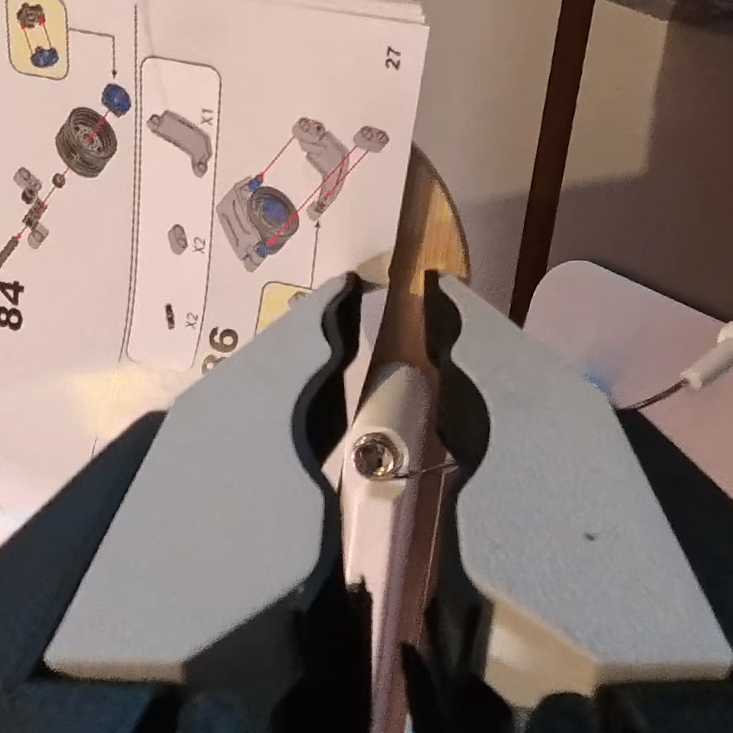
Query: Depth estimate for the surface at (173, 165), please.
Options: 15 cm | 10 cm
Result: 15 cm
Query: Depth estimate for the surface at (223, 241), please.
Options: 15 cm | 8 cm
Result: 15 cm
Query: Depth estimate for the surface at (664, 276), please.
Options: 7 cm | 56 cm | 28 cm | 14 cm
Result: 28 cm
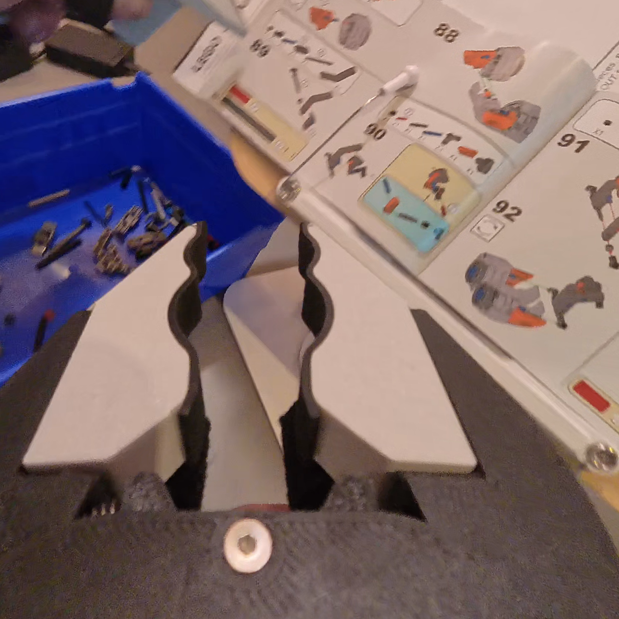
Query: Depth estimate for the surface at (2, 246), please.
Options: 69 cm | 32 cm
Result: 32 cm
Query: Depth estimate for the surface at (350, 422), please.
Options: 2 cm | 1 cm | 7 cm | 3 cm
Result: 7 cm
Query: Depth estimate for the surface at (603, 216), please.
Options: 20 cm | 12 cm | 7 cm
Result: 20 cm
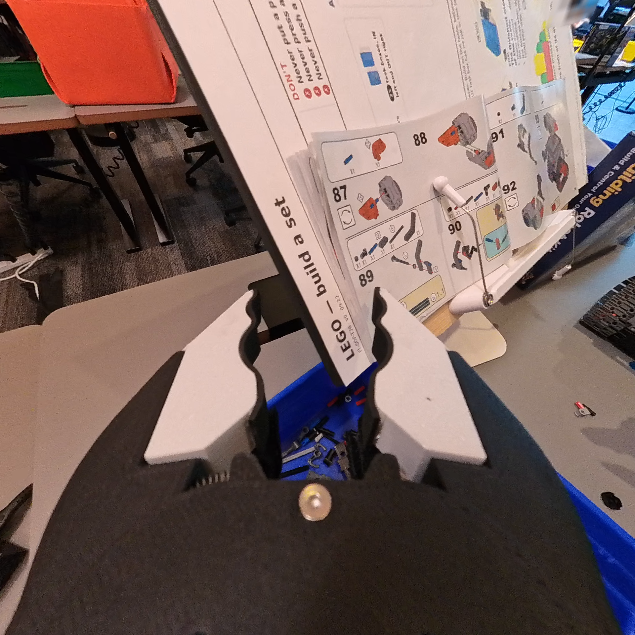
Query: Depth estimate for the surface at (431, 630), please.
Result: 4 cm
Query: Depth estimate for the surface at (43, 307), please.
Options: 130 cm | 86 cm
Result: 130 cm
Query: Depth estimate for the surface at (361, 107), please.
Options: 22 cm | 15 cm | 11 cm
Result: 15 cm
